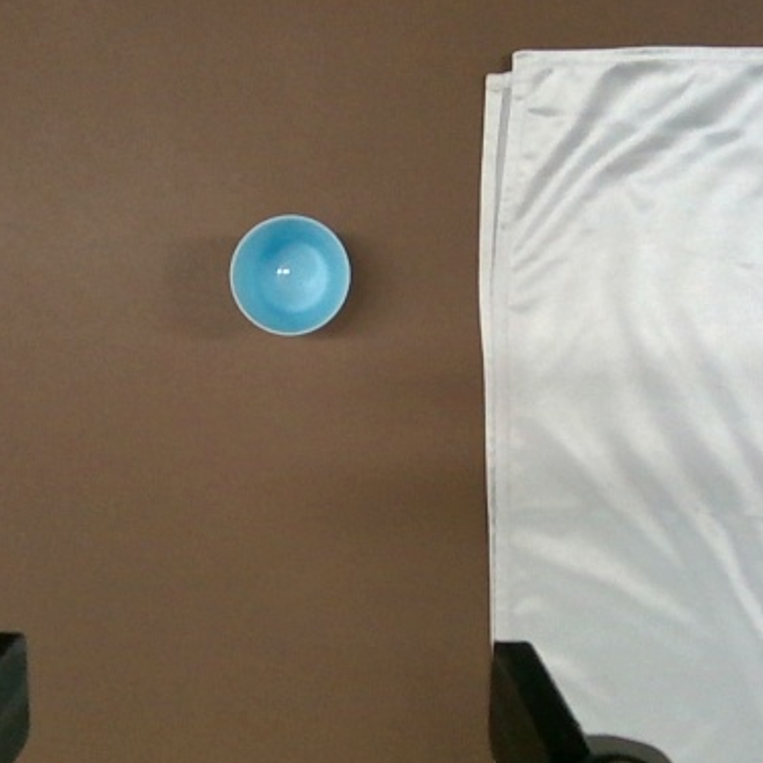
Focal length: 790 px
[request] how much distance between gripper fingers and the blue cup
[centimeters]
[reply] I estimate 44.8 centimetres.
